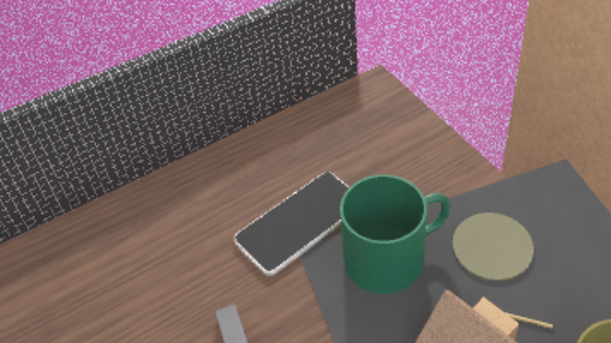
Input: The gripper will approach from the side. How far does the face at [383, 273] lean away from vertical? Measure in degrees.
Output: about 0 degrees
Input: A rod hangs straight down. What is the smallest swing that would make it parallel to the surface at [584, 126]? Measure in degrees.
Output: about 0 degrees
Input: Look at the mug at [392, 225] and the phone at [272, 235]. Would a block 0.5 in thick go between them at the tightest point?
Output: yes
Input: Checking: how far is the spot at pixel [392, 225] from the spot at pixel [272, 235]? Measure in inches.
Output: about 5.6 in
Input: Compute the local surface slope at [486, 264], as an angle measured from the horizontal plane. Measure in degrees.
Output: about 0 degrees
